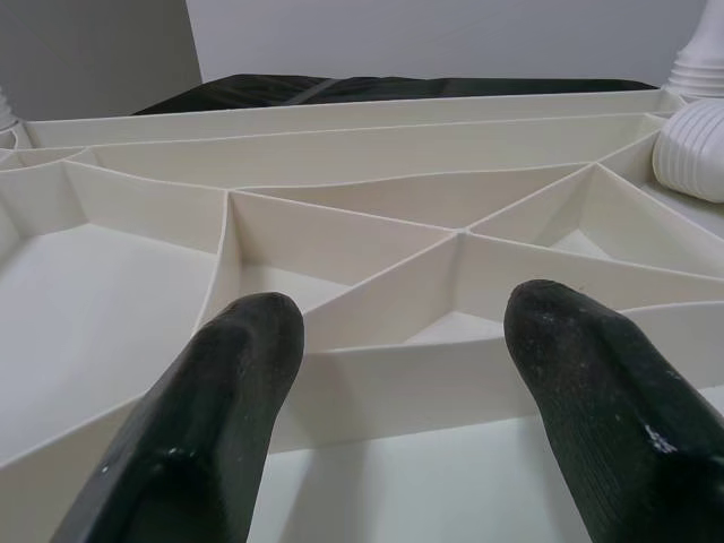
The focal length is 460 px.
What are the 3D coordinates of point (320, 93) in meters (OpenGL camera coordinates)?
(-0.046, 0.184, -0.487)

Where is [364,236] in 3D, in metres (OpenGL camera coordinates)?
(0.000, 0.011, -0.163)

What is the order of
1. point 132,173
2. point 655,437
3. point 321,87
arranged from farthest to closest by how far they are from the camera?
1. point 321,87
2. point 132,173
3. point 655,437

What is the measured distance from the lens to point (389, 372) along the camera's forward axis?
114mm

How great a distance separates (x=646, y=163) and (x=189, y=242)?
229 mm

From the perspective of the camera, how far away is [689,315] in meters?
0.119

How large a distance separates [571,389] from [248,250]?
13.8 centimetres

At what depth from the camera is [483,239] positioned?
0.480ft

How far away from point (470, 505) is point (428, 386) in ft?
0.093

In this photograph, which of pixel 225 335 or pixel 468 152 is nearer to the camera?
pixel 225 335

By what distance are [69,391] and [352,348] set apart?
0.275 feet

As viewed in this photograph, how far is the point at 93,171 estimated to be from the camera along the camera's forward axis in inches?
7.78

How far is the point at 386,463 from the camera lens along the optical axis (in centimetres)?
11.5

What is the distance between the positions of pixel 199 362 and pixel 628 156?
0.754 ft

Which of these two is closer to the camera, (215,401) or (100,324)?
(215,401)

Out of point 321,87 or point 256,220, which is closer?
point 256,220

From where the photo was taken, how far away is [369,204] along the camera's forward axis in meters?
0.181

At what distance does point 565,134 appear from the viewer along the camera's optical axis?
24.3 centimetres

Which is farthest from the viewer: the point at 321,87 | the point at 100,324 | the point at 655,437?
the point at 321,87

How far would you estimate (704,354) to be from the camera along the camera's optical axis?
0.125 meters

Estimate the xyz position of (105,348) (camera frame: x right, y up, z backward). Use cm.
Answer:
(-8.1, -2.5, -14.4)

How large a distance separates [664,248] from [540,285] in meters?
0.106

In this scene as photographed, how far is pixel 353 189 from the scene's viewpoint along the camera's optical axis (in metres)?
0.179
